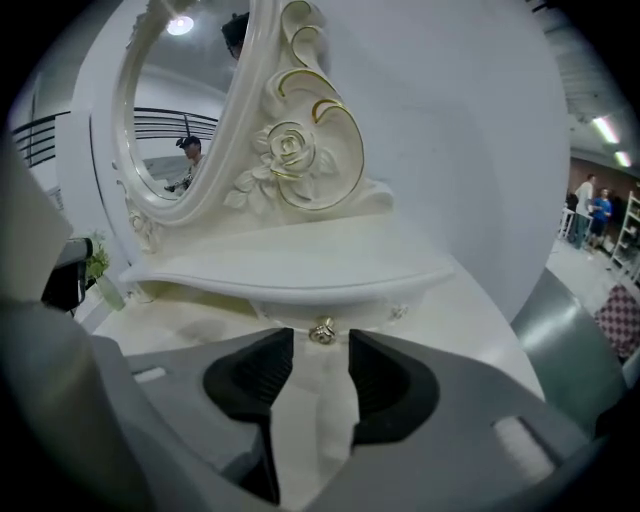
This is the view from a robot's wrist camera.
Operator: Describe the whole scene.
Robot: A grey gripper with black fingertips points at a small knob on a white vanity with an ornate mirror and a carved rose with gold trim. A green plant stands to the left, and people are reflected in the mirror. On the right, a few people stand in the background of a brightly lit room.
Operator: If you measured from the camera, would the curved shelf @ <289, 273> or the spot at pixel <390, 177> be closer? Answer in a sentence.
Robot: Depth-wise, of the curved shelf @ <289, 273> and the spot at pixel <390, 177>, the nearer is the curved shelf @ <289, 273>.
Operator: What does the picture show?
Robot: It shows a gripper in front of a white, ornately carved vanity with a mirror, in a room with people in the background.
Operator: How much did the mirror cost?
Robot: The photo can't show what the mirror cost.
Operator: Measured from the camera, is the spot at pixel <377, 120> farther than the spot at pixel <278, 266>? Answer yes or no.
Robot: yes
